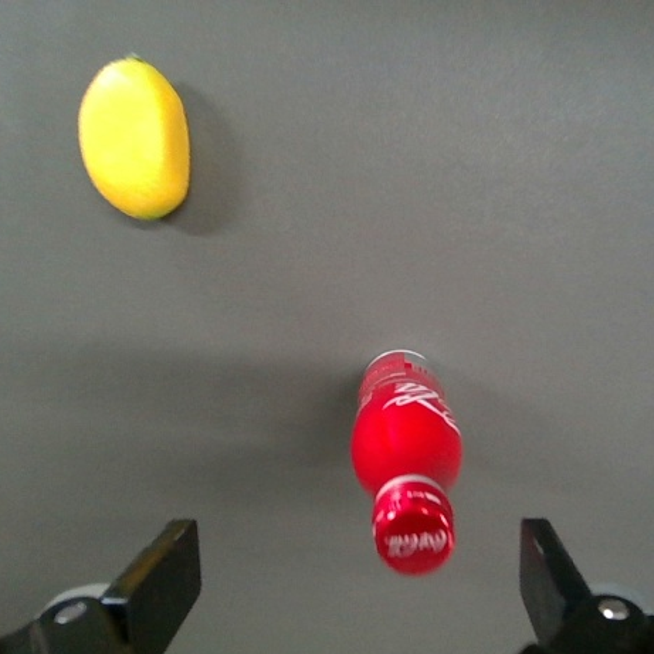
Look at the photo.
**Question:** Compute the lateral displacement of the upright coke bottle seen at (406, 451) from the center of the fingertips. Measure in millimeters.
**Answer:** 16 millimeters right

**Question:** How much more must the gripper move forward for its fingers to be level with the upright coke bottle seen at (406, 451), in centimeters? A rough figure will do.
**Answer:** roughly 5 centimeters

